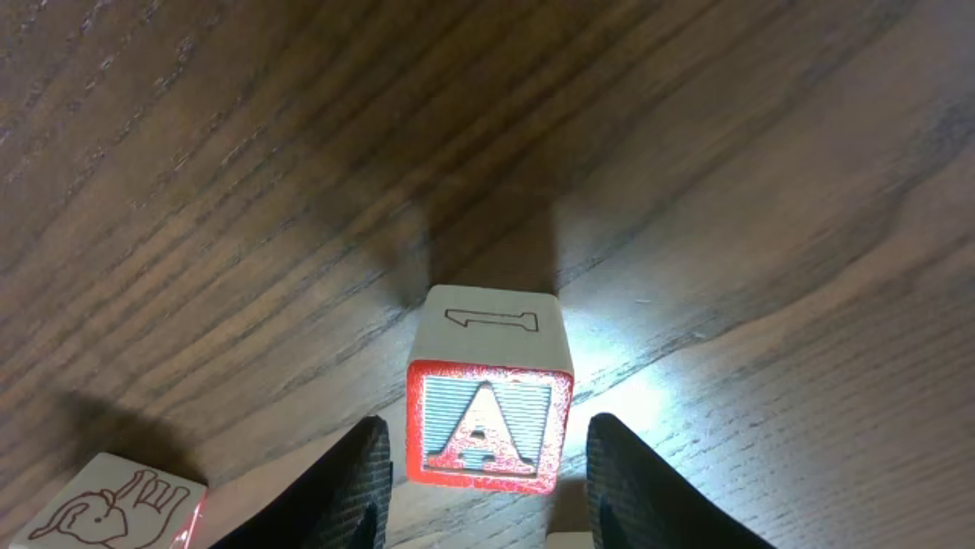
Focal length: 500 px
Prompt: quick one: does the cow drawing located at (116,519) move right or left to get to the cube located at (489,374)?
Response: Right.

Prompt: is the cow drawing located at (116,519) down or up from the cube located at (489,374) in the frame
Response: Down.

